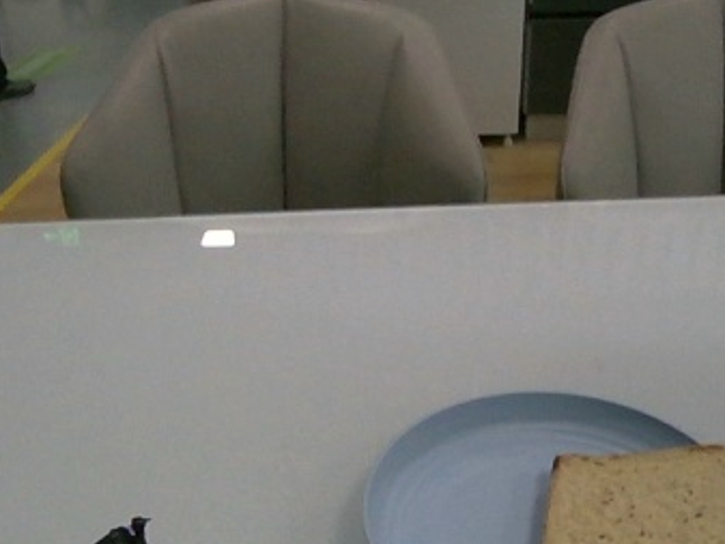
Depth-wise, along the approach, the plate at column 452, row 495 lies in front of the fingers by 29.2 centimeters.
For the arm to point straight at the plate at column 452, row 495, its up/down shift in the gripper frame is 24.9 centimeters down.
